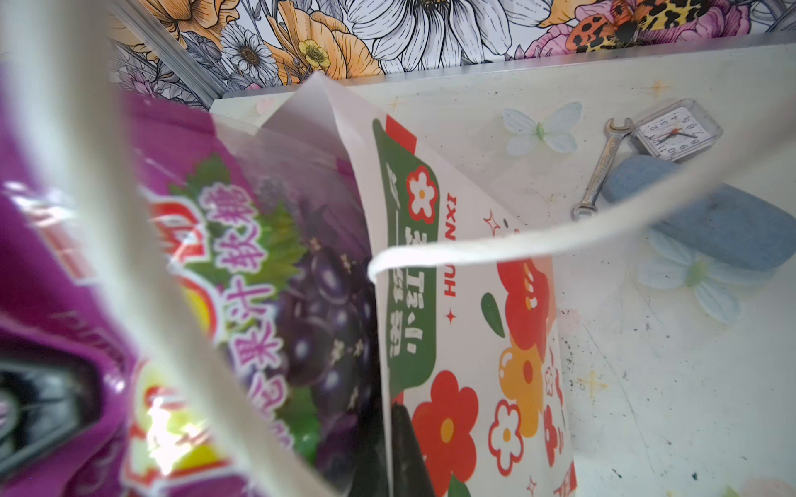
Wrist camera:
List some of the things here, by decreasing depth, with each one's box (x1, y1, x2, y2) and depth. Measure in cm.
- metal wrench: [571, 118, 635, 221], 34.7 cm
- square clock: [633, 99, 723, 162], 31.9 cm

